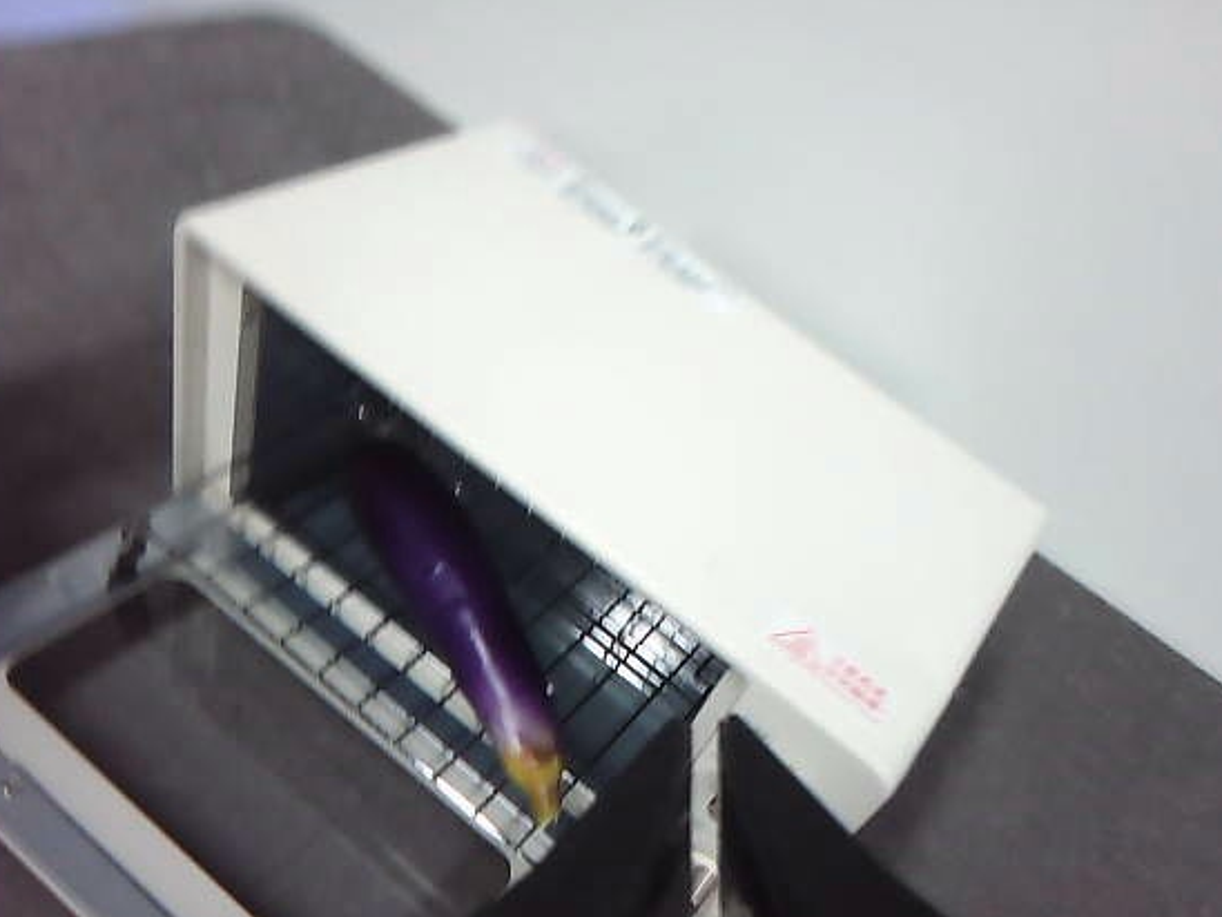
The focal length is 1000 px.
Operator: In the real world, how wide is the eggplant? No need to be exact. Tell me briefly.
Robot: Best guess: 39 millimeters.
Operator: How far is the eggplant @ (451, 587) away from the oven @ (638, 400)? No need to be exact. Answer in a sentence.
Robot: I'd say 125 millimeters.
